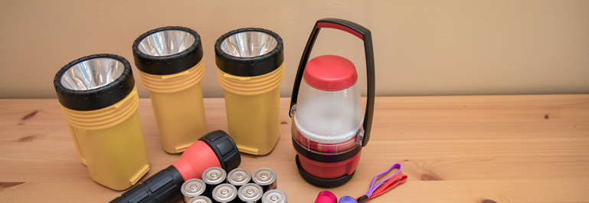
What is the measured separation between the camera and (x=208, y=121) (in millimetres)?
838

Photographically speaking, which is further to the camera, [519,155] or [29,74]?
[29,74]

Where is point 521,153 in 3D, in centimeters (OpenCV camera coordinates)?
(39, 9, 76)

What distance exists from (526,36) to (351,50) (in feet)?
1.13

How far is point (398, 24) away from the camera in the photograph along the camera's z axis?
83cm

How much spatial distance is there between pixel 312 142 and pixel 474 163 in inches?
11.4

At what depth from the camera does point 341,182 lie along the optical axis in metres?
0.69

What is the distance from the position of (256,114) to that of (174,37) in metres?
0.19

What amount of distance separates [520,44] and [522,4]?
0.09 metres

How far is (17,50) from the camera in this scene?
33.9 inches

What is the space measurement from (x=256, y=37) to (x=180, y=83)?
0.15 m

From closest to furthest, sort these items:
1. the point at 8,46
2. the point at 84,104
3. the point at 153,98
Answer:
the point at 84,104, the point at 153,98, the point at 8,46

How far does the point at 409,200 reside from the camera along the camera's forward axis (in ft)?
2.19

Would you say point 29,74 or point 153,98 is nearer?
point 153,98

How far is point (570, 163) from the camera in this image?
2.41ft

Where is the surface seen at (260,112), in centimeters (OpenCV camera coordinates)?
(-5, 2, 71)

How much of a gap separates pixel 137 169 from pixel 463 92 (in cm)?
67

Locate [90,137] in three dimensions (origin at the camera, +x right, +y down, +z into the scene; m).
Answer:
(-0.29, 0.05, 0.62)

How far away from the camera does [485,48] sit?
2.88 ft

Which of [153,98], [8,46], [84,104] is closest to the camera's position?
[84,104]

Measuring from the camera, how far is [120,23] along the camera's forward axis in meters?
0.82

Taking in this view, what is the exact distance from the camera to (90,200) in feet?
2.17
